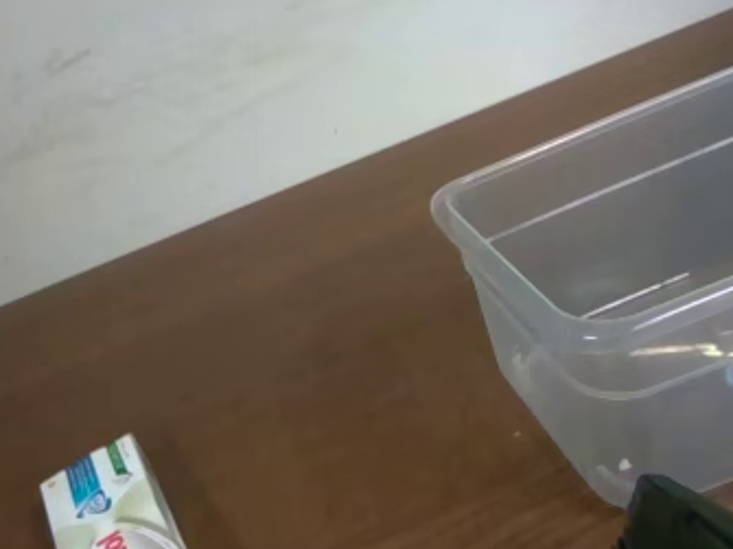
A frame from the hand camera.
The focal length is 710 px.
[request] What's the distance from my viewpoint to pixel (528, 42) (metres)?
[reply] 0.643 metres.
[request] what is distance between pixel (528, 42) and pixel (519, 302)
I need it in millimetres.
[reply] 458 millimetres.
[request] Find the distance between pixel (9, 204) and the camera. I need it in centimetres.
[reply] 57.5 centimetres.
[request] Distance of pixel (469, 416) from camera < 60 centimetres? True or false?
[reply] True.
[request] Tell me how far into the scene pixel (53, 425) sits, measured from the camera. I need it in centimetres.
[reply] 43.0 centimetres.
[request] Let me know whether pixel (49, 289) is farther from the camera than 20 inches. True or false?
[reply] True.
